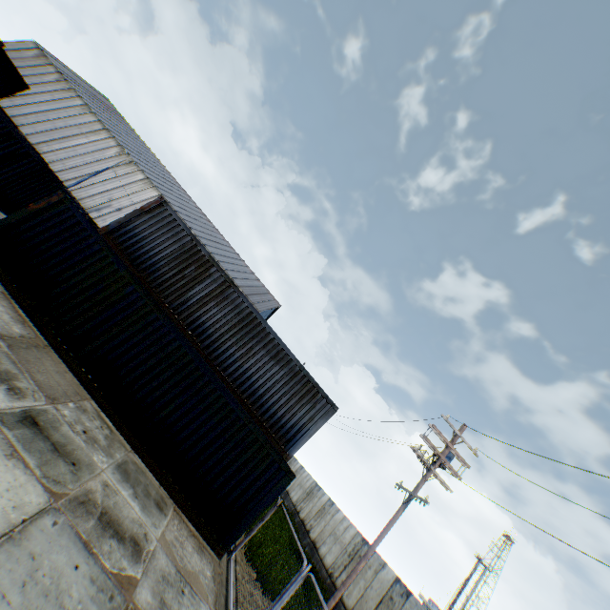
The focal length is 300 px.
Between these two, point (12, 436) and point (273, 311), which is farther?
point (273, 311)

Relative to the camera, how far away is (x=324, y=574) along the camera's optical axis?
1845cm

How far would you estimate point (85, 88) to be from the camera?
45.7 m

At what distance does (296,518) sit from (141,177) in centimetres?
4269

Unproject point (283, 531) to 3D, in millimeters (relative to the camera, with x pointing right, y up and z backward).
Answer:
(-1263, -13336, -17969)

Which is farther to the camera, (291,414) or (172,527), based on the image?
(291,414)

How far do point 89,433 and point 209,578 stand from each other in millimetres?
4626

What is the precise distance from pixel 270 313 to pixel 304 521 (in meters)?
32.4

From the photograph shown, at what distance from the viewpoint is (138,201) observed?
38.2m

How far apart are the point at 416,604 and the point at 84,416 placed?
611 inches

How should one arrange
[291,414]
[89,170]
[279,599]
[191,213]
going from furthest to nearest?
[191,213] > [89,170] > [291,414] > [279,599]

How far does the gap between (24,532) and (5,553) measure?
44cm

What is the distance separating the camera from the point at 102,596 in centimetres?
450

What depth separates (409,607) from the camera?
13312 mm

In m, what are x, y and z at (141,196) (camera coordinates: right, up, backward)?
(-20.75, 13.73, -38.72)

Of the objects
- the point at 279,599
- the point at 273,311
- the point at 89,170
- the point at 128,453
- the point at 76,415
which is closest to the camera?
the point at 279,599

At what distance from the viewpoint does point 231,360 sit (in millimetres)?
12617

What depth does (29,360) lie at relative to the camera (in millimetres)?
7406

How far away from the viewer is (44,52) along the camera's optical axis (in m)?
41.1

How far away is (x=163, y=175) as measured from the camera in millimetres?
47688

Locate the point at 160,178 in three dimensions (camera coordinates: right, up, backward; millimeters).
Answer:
(-21305, 18633, -45000)

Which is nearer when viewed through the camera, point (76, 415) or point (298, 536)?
point (76, 415)

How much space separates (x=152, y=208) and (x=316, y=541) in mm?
23835
